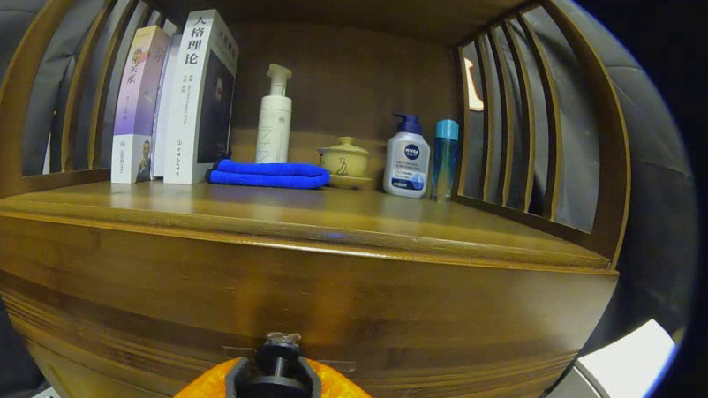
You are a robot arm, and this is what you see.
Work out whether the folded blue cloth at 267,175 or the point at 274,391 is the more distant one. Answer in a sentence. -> The folded blue cloth, it's more distant.
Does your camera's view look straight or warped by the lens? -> It looks warped, with curved edges like a wide-angle lens.
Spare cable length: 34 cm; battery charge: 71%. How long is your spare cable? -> 34 cm
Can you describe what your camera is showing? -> I see a wooden shelf with slatted sides holding books, some bottles, a folded cloth and a small lidded cup, with part of my gripper at the bottom.
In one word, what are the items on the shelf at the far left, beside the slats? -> Books
